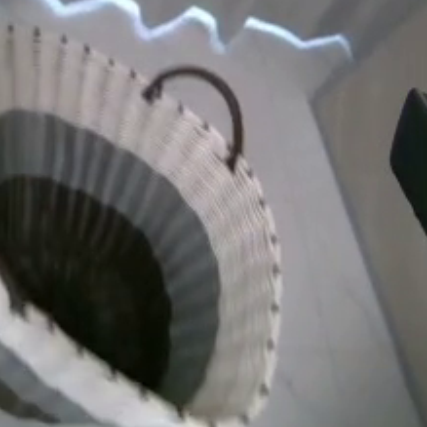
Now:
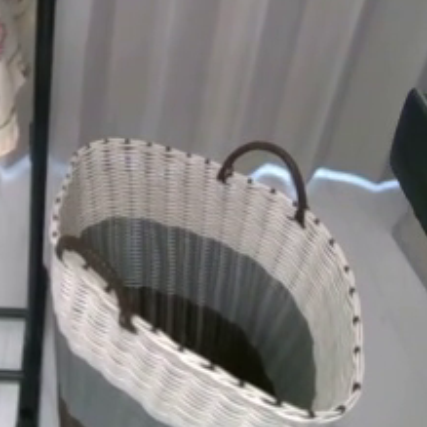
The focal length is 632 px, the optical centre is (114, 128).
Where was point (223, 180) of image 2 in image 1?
[148, 98]
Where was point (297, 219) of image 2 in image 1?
[227, 163]
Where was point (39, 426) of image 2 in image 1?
out of view
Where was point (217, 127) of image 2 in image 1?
out of view
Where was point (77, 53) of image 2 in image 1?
out of view
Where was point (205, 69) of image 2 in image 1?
out of view
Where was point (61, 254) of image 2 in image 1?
out of view
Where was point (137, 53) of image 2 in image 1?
out of view
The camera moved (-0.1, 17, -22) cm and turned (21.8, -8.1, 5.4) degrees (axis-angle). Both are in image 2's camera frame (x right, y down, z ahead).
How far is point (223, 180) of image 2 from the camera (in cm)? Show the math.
In image 1: (148, 98)
Lens distortion: small
Without the rotation = (148, 98) rotated by (-21.8, 8.1, -5.4) degrees = (253, 341)
Parallax in y = 341 − 180 = 161 px
Pixels from centre = 341 − 128 = 213 px
Depth = (focal length × move down − pixels from centre × move ahead) / parallax = (632 × 17 − 213 × (-22)) / 161 = (10744 − (-4686)) / 161 = 15430 / 161 = 95.8 cm
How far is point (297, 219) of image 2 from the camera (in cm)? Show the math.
In image 1: (227, 163)
Lens distortion: small
Without the rotation = (227, 163) rotated by (-21.8, 8.1, -5.4) degrees = (355, 411)
Parallax in y = 411 − 219 = 192 px
Pixels from centre = 411 − 128 = 283 px
Depth = (focal length × move down − pixels from centre × move ahead) / parallax = (632 × 17 − 283 × (-22)) / 192 = (10744 − (-6226)) / 192 = 16970 / 192 = 88.4 cm
